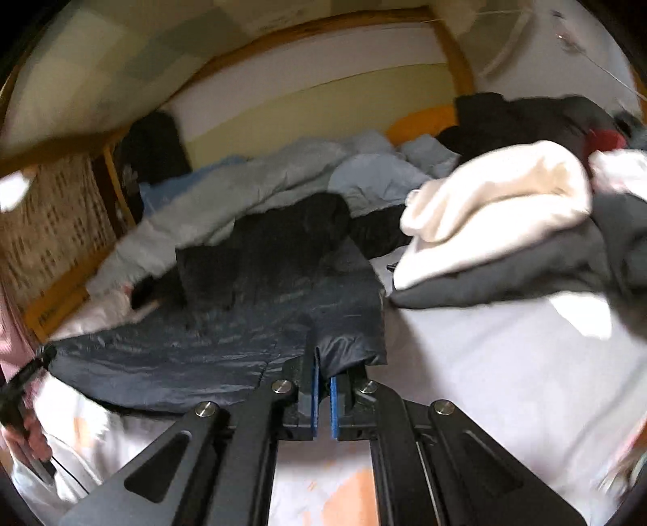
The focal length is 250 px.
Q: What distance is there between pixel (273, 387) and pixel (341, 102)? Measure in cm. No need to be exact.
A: 122 centimeters
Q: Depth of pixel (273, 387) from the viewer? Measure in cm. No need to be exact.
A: 8 centimeters
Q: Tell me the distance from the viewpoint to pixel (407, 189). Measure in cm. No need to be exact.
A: 63 centimeters
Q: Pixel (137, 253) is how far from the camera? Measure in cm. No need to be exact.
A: 82 centimeters
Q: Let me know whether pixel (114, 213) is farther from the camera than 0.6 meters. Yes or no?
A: yes
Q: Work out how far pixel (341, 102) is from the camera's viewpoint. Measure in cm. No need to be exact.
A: 96 centimeters
